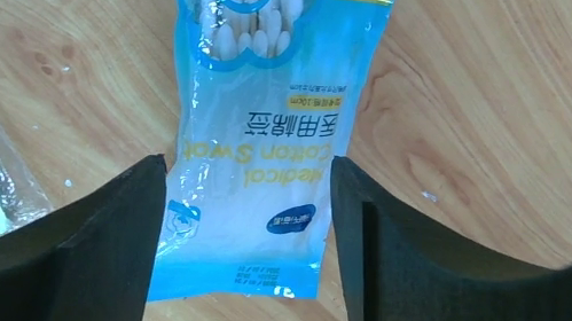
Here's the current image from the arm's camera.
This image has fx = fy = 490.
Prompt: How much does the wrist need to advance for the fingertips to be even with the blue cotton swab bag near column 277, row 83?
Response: 4.7 centimeters.

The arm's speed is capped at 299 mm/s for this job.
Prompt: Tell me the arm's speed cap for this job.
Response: 299 mm/s

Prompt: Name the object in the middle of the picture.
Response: A bag of cotton swabs

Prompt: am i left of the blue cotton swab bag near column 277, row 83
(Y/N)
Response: Y.

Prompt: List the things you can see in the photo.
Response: A blue and white bag of medical cotton swabs, a piece of clear plastic packaging at the left edge, two dark gripper fingers and a wood-grain surface.

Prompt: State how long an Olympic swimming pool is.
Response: An Olympic swimming pool is 50 metres long.

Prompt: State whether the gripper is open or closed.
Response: The gripper is open.

